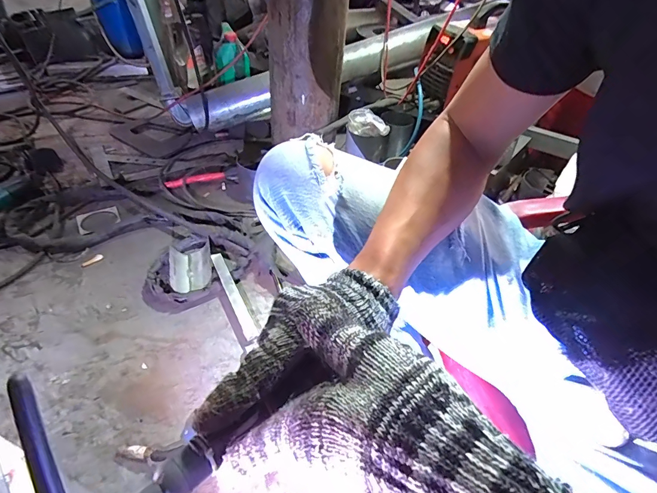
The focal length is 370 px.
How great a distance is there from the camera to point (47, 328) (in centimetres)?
76.9

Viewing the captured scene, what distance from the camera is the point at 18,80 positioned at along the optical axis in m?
1.789

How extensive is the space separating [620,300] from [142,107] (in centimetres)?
175.6

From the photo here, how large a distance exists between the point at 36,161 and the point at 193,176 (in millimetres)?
557

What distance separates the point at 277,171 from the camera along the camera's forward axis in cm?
45.2

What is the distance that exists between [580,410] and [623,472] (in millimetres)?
57

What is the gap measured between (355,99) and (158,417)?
4.331 ft

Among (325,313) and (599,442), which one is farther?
(599,442)

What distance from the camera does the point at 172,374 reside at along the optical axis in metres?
0.708

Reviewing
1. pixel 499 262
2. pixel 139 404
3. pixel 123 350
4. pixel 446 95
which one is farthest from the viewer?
pixel 446 95

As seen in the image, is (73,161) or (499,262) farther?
(73,161)

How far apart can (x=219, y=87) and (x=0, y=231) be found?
2.650 ft

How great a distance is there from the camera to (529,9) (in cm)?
29.4

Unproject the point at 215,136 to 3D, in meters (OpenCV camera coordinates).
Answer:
(-0.427, -0.416, 1.389)

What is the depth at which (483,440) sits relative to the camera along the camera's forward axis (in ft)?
0.504

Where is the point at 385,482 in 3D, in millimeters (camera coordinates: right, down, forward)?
(25, 104, 162)

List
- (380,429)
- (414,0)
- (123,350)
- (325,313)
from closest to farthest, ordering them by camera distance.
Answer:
(380,429) < (325,313) < (123,350) < (414,0)

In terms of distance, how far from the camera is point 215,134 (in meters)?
1.385

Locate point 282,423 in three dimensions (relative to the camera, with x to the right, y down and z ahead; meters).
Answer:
(-0.026, 0.099, 0.207)

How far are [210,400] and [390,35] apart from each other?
1341 millimetres

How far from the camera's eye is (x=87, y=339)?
29.68 inches

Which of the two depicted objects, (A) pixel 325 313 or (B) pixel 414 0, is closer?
(A) pixel 325 313

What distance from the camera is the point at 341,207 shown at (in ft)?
1.450
